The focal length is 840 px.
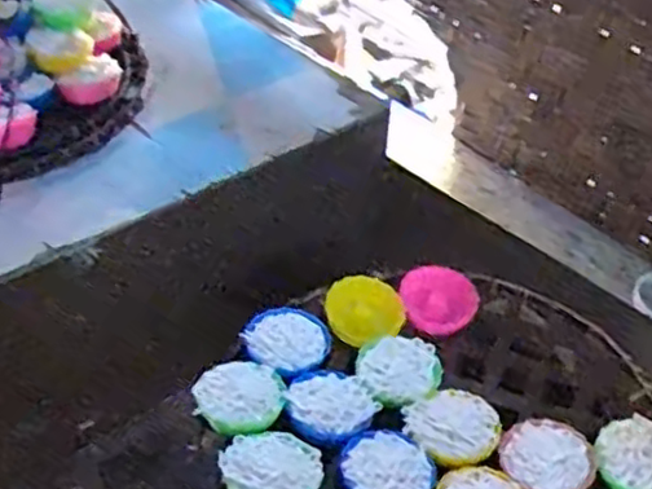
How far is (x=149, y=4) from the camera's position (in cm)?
96.9

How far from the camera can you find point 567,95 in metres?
0.966

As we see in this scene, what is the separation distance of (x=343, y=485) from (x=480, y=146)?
66.6cm

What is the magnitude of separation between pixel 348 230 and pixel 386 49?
0.494 meters

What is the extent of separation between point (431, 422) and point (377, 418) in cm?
3.8

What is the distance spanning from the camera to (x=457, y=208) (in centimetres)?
90.8

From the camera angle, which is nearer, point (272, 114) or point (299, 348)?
point (299, 348)

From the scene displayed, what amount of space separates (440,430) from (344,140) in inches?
13.70

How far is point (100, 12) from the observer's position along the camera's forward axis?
86.7 cm

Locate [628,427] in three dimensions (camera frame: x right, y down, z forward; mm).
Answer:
(208, 126, 573)

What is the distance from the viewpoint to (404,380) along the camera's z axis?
0.601m

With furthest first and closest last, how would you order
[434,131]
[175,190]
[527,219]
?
[434,131] → [527,219] → [175,190]

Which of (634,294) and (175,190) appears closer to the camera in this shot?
(175,190)

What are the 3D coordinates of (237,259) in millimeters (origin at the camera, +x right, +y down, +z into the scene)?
(-85, 15, 818)

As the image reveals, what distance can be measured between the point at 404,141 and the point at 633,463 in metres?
0.599

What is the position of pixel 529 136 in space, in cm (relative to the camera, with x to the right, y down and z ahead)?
(24.6, -12.9, 103.2)

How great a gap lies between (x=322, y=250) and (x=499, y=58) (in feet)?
1.137

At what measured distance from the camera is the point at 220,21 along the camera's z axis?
100.3cm

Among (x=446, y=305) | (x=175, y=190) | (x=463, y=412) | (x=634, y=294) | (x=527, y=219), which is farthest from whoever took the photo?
(x=527, y=219)

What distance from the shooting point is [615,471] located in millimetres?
546

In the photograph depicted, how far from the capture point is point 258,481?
0.522 m

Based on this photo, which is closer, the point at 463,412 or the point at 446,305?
the point at 463,412

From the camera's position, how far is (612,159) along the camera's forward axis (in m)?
0.948
